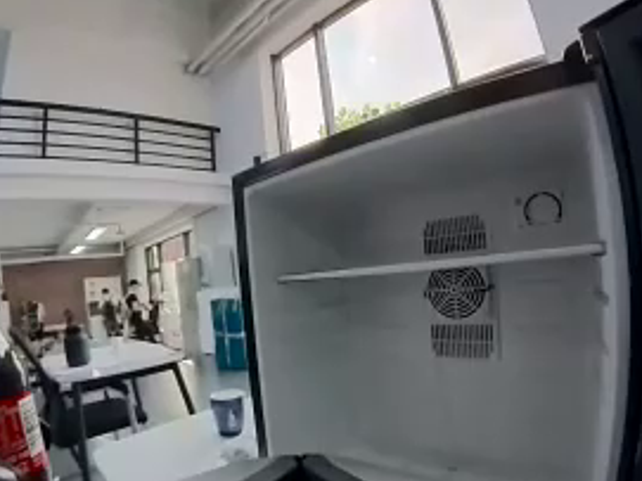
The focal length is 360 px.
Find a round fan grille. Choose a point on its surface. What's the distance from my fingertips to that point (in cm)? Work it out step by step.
Where the fingertips would meet: at (277, 451), depth ≈ 10.7 cm
Round fan grille: at (456, 292), depth ≈ 47.2 cm
Ahead = object depth - fingertip depth = 47.2 - 10.7 = 36.5 cm
Right of the fingertips ≈ 22.3 cm
Down from the fingertips ≈ -3.9 cm
Distance = √(ahead² + right² + down²) = √(36.5² + 22.3² + (-3.9)²) = 43.0 cm
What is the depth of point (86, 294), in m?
5.694
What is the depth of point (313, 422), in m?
0.510
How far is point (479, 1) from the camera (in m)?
2.826
